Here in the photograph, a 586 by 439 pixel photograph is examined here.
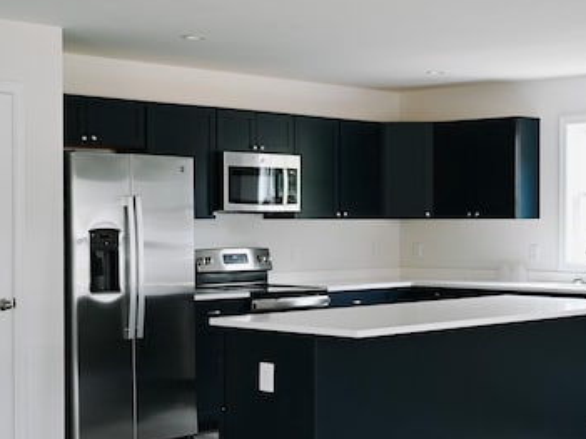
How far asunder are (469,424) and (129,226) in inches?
90.3

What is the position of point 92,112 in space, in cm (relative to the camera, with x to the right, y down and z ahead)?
(-122, -65, 697)

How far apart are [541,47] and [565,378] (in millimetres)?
2074

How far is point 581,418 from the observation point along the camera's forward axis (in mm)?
6439

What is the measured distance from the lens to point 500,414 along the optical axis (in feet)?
19.3

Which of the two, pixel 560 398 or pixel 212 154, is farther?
pixel 212 154

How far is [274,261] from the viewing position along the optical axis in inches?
335

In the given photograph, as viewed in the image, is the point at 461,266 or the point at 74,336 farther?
the point at 461,266

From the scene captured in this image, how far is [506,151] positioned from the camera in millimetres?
8458

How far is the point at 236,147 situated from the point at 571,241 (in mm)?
2651

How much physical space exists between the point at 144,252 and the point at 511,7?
2557mm

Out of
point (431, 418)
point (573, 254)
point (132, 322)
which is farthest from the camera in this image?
point (573, 254)

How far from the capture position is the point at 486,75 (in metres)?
8.44

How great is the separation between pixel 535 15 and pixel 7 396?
11.4ft

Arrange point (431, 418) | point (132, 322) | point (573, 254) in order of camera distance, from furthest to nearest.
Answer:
point (573, 254)
point (132, 322)
point (431, 418)

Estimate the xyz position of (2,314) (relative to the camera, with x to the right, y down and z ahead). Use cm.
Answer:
(-155, 51, 609)

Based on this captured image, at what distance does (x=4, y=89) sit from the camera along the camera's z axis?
611cm

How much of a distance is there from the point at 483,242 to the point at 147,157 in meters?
3.34

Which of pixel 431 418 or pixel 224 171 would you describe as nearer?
pixel 431 418

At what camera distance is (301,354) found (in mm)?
4971

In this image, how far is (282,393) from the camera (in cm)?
507

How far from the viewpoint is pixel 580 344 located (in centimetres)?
647

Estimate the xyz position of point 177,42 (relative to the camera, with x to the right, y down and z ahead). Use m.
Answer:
(-0.69, -1.06, 6.83)
